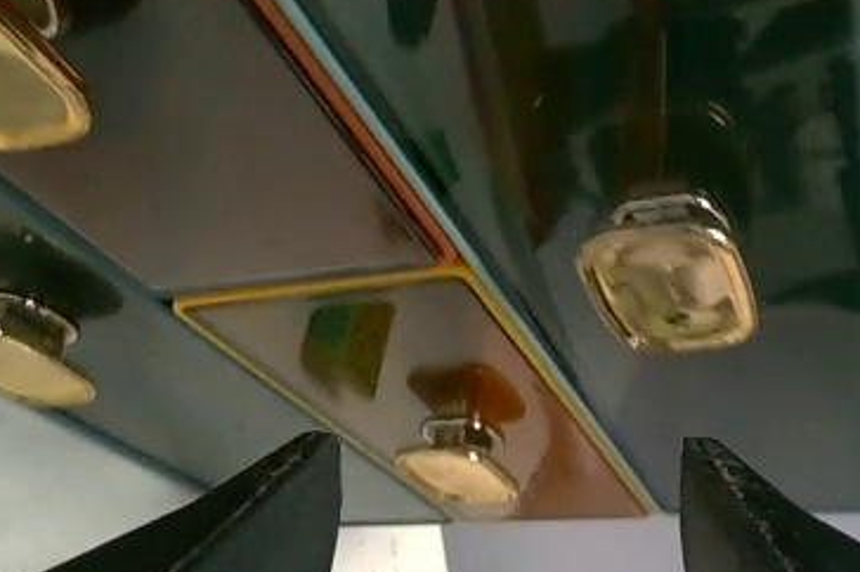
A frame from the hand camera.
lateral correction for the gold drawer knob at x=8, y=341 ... left
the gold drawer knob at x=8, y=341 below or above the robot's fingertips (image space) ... above
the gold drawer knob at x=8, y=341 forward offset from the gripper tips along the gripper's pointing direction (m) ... 0.04
